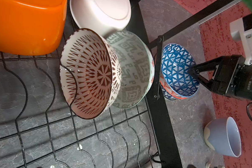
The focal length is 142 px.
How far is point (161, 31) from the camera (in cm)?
46.8
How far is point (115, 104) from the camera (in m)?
0.251
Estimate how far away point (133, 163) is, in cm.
29.9
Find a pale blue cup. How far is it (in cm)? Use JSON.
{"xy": [225, 138], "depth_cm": 43.0}
